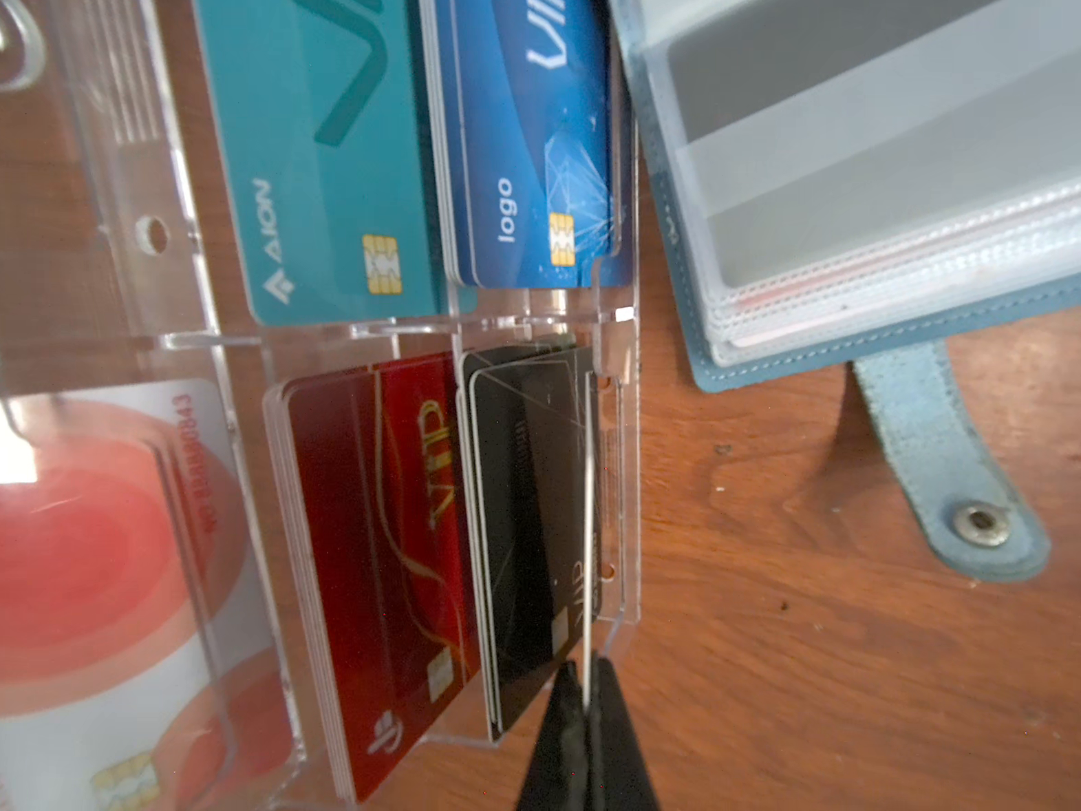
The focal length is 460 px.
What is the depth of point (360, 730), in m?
0.10
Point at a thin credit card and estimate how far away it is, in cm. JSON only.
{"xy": [372, 419], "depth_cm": 9.7}
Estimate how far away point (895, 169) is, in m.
0.09
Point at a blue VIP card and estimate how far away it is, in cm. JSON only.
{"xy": [523, 38], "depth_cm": 9.6}
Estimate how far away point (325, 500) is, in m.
0.09
